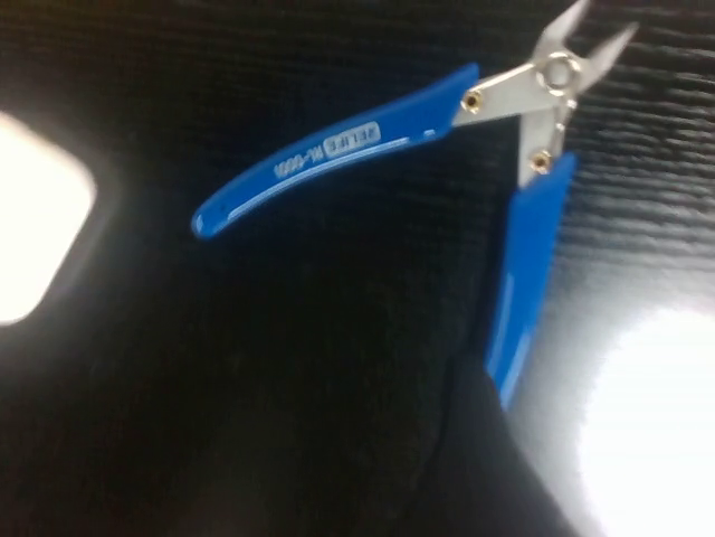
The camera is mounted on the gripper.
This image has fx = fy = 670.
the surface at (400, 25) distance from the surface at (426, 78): 1.6 cm
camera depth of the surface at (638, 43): 18.4 cm
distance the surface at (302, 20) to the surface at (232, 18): 1.9 cm
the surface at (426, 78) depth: 18.8 cm
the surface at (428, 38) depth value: 18.6 cm
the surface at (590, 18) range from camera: 18.3 cm
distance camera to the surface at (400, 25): 18.6 cm
